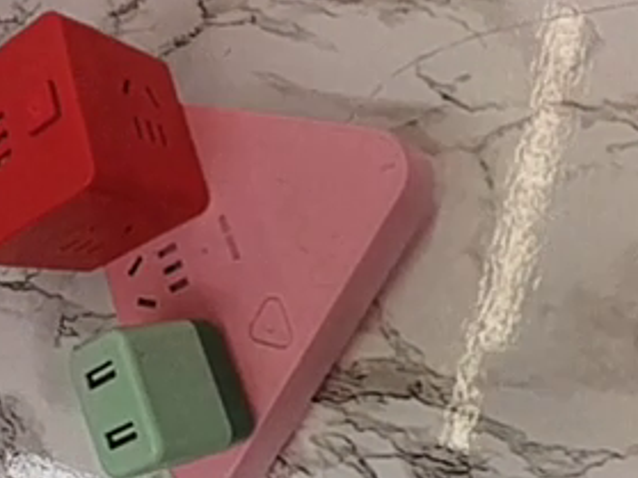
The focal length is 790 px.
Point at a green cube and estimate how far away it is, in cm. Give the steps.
Pixel: (161, 389)
Edges: (138, 327), (184, 464)
Apparent size = sqrt((184 - 138)**2 + (464 - 327)**2) = 145 px
Actual size ~ 4.0 cm
Distance from the camera = focal length * actual size / apparent size = 790 * 4.0 / 145 = 21.8 cm
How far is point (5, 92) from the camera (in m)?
0.212
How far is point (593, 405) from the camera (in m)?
0.264
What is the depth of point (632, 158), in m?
0.271
